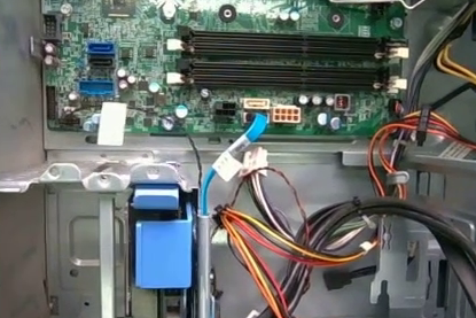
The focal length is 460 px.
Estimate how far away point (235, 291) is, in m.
0.339
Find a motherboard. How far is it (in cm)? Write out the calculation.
Position in the image: (189, 14)
Endpoints: (43, 11), (403, 17)
Span in pixels = √((403 − 43)² + (17 − 11)²) = 360 px
Real span ≈ 24.5 cm
Distance = focal length × real span ÷ span in pixels = 460 × 24.5 ÷ 360 = 31.3 cm
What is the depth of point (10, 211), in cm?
24.9
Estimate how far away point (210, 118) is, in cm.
31.0
